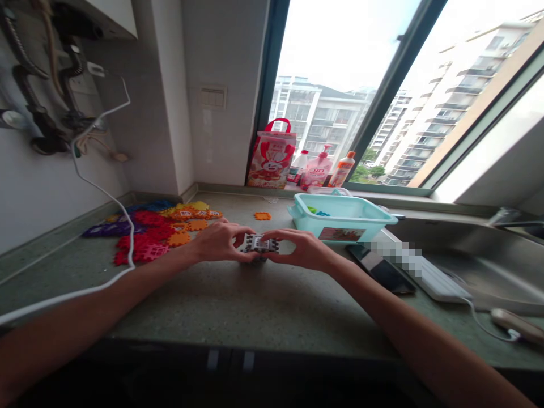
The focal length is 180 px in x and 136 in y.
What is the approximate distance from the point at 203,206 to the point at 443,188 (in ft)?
3.611

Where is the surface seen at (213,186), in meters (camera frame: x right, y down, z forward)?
(-0.269, -0.102, 0.760)

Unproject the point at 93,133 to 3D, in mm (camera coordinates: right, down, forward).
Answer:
(-428, -222, 359)

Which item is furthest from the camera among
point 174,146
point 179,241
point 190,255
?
point 174,146

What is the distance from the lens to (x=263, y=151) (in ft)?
1.970

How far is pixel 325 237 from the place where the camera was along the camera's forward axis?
1.665ft

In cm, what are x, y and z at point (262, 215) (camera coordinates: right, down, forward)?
(-3.7, 5.2, 59.9)

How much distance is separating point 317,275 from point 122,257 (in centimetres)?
43.4

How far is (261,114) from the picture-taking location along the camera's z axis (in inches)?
26.44

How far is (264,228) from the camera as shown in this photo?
54.8 cm

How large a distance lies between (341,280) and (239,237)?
20.9 cm

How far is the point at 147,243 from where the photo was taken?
379 millimetres

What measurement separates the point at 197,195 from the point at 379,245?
2.181ft

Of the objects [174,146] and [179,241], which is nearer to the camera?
[179,241]

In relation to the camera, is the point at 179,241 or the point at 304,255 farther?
the point at 179,241

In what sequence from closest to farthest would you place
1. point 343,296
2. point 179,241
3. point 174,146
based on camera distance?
point 343,296 → point 179,241 → point 174,146

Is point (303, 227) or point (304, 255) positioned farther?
point (303, 227)

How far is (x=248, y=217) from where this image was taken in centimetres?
57.7

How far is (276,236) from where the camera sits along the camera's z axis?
34.2cm

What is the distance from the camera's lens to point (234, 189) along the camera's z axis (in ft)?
2.532

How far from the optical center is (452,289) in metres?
0.405

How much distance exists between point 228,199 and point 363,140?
2.116 ft

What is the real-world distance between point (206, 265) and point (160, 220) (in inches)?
9.59
